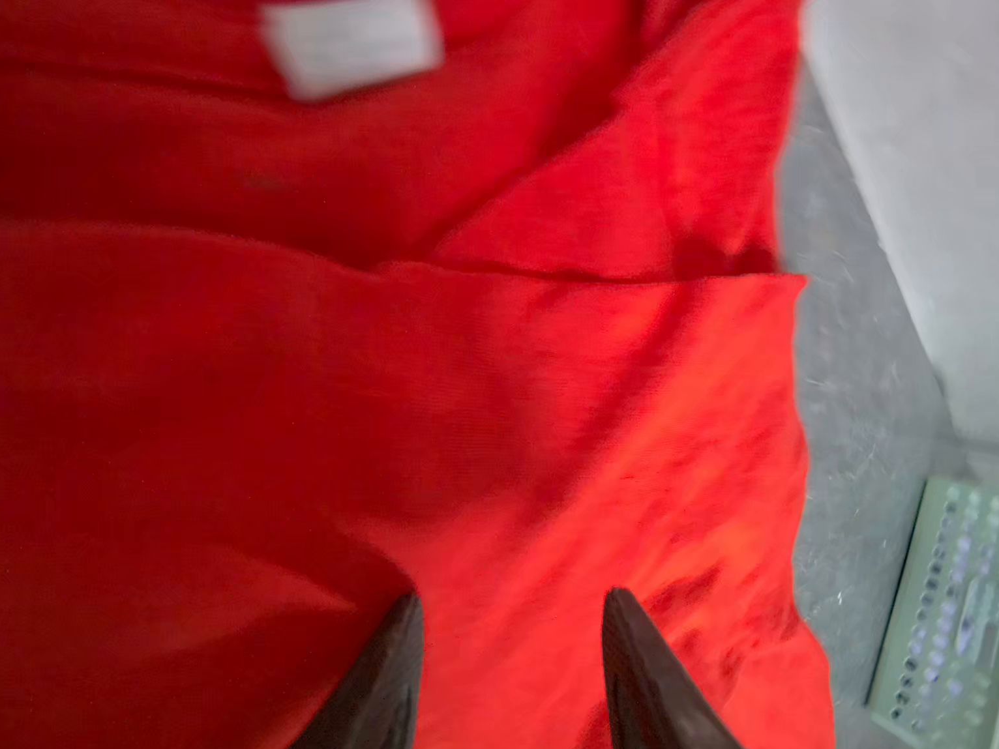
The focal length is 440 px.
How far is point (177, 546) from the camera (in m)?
0.072
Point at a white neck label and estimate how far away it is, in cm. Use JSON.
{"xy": [356, 44], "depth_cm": 7.5}
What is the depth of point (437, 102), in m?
0.082
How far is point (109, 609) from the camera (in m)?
0.068
